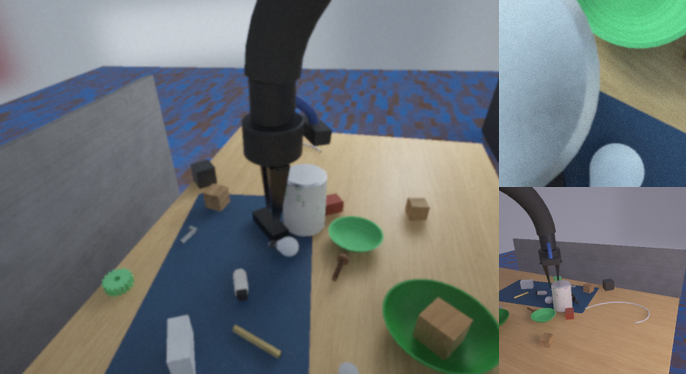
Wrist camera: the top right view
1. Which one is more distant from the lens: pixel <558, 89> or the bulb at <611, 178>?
the bulb at <611, 178>
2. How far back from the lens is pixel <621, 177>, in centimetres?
about 15.8 centimetres
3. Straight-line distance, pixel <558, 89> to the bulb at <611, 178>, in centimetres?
about 9.8 centimetres
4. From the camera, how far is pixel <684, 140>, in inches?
about 7.7 inches
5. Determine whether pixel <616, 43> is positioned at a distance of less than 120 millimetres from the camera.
no
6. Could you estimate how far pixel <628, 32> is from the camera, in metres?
about 0.178 metres
